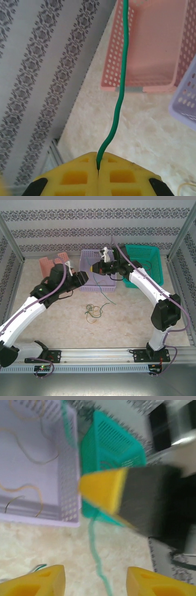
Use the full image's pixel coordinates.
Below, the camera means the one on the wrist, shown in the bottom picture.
What's the forward offset of the lilac basket @ (71, 480) from the fingertips along the tool axis? Reply in plain English. 364 mm ahead.
Say whether the lilac basket @ (71, 480) is left of the gripper. Yep
